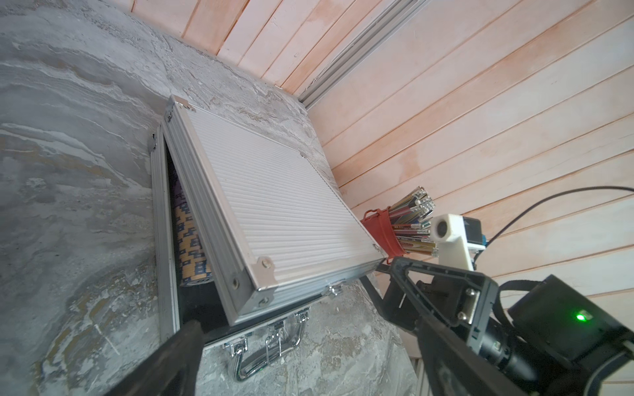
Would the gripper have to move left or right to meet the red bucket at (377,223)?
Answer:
Right, I think.
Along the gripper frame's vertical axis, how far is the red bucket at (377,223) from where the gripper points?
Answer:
Move 13.8 centimeters down.
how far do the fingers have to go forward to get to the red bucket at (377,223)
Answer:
Roughly 30.2 centimeters ahead of the tips.
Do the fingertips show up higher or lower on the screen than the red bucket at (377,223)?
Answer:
In the photo, the fingertips appear lower than the red bucket at (377,223).
